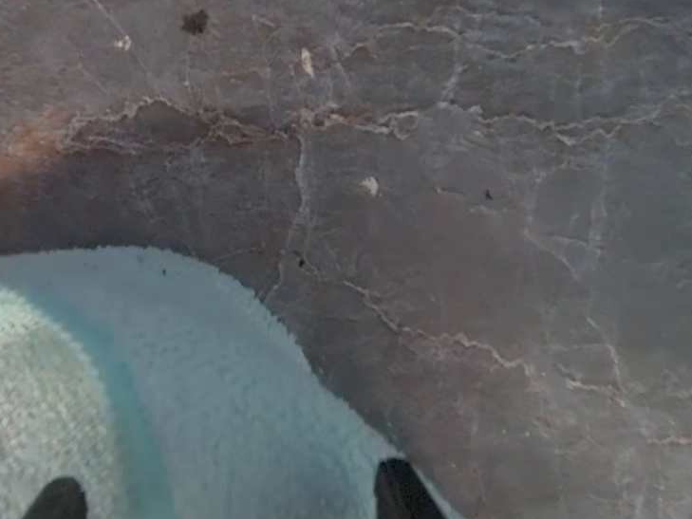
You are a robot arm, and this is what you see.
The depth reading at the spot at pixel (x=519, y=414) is 0.169 meters.
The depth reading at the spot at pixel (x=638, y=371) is 0.174 meters.
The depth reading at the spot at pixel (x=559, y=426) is 0.172 meters.
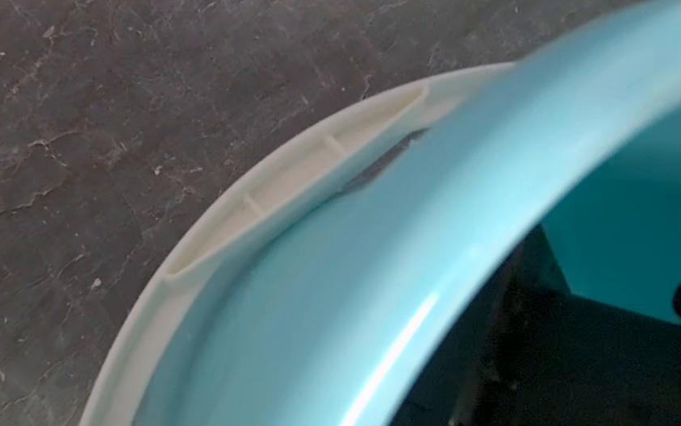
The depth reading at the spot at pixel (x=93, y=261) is 0.227 meters.
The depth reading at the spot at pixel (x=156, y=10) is 0.259 meters.
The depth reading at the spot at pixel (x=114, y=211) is 0.235 meters.
